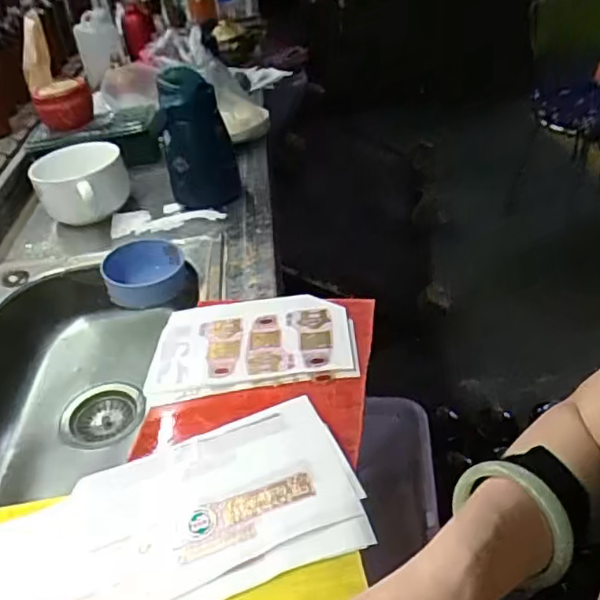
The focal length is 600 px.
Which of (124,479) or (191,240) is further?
(191,240)

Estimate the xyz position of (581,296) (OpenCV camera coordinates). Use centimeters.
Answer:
(89.6, -1.1, 192.0)

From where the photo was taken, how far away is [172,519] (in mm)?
497

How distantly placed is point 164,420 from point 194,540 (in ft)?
0.472

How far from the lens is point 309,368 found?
632 millimetres

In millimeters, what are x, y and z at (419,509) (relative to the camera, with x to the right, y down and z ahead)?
(191, 337, 968)

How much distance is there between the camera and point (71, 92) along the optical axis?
110.9 cm

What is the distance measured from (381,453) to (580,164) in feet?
4.622

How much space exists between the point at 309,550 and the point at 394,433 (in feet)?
2.569

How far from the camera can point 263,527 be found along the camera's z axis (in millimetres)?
479

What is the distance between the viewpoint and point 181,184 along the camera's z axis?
0.981 meters

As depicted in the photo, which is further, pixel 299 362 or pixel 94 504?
pixel 299 362

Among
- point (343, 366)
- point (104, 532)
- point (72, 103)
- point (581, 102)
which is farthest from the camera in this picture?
point (581, 102)

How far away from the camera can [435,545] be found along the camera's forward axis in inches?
12.67

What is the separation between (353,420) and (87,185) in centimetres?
55.9

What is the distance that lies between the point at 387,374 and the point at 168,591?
1261mm

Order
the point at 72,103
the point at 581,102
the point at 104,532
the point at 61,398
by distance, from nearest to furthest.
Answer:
the point at 104,532 < the point at 61,398 < the point at 72,103 < the point at 581,102

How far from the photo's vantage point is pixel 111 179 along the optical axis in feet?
3.095

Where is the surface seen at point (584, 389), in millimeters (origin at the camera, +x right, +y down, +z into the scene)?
(198, 62, 420)

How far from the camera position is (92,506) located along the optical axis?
51.1 cm

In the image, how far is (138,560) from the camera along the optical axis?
47.3 centimetres

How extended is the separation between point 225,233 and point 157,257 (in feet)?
0.360
